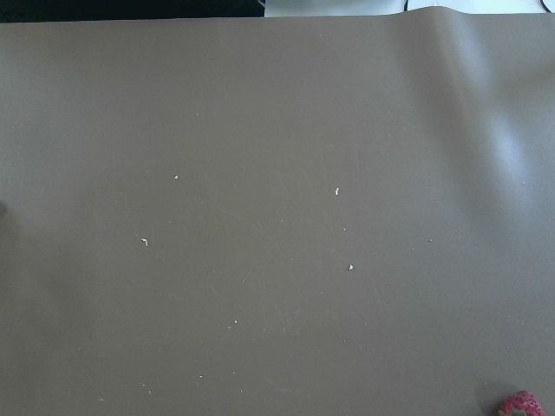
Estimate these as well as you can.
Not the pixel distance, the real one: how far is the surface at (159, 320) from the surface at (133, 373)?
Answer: 42 mm
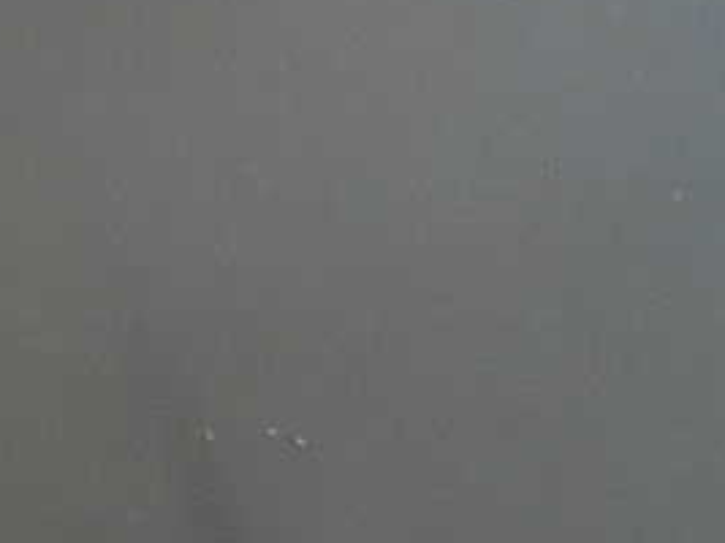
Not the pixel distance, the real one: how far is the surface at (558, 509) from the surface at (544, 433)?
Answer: 11 mm
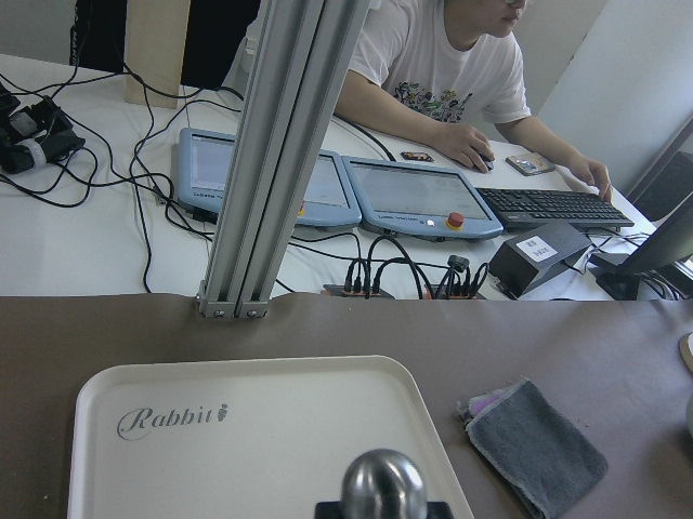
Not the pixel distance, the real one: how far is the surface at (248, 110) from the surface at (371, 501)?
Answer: 288 mm
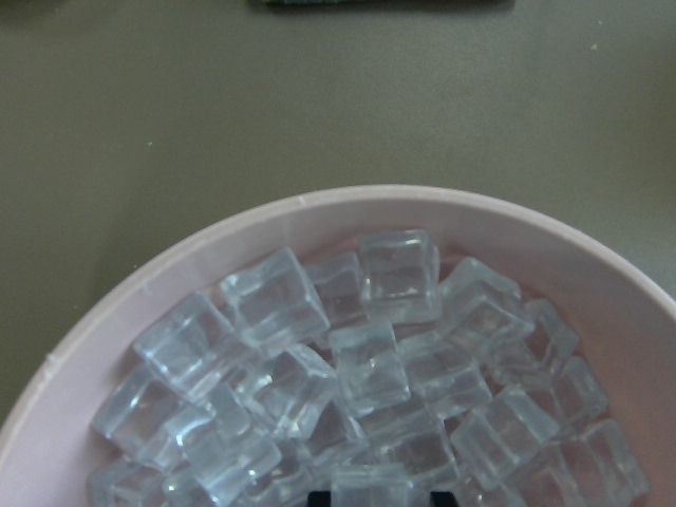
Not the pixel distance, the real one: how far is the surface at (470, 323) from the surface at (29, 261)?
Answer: 183 mm
